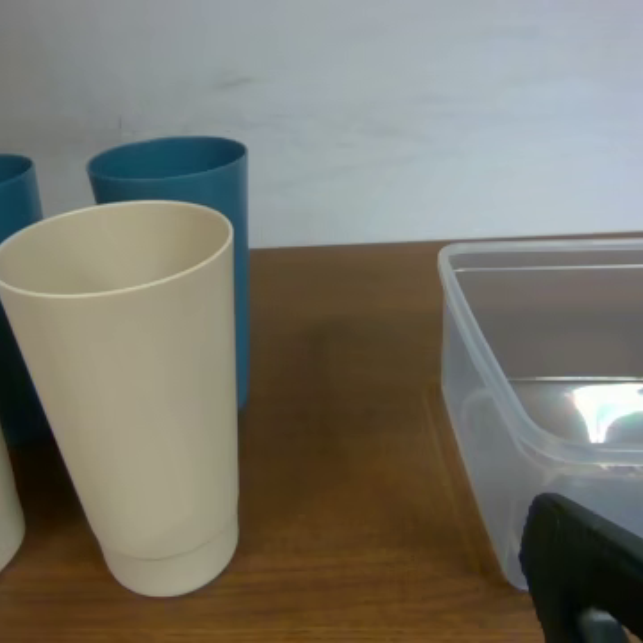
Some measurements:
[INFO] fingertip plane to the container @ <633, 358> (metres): 0.26
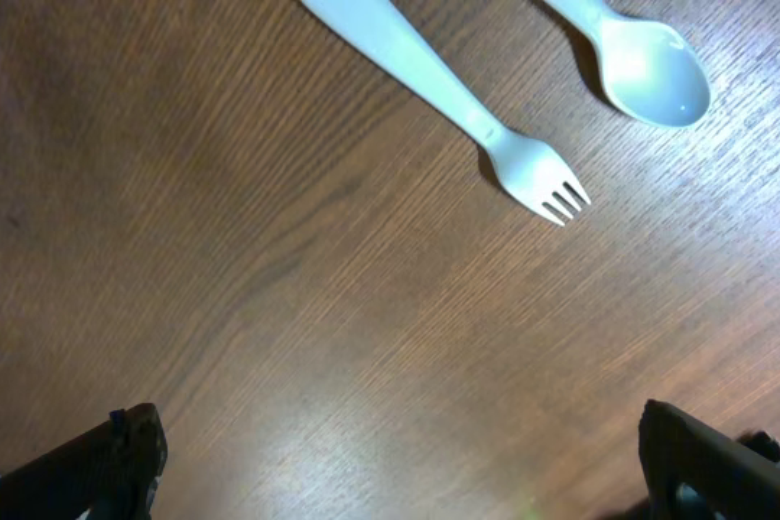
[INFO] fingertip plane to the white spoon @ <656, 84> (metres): 0.13
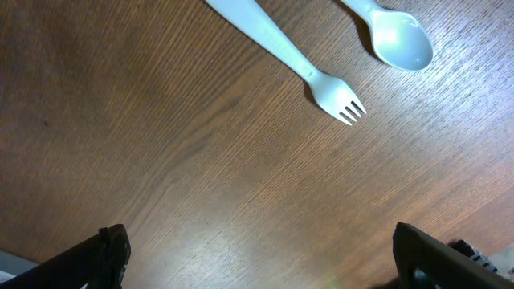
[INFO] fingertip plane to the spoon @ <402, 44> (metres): 0.13
